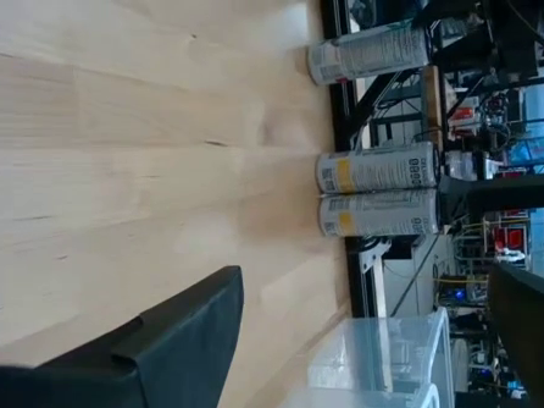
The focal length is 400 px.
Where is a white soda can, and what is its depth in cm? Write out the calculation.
Position in the image: (387, 49)
Edges: (308, 64), (428, 40)
Size in pixels = √((428 - 308)² + (64 - 40)²) = 122 px
Real size ≈ 15.3 cm
Depth = focal length · real size / size in pixels = 400 · 15.3 / 122 = 50.2 cm
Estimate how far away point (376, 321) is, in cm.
55.4
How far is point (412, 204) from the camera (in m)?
0.47
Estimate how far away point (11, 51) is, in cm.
19.9
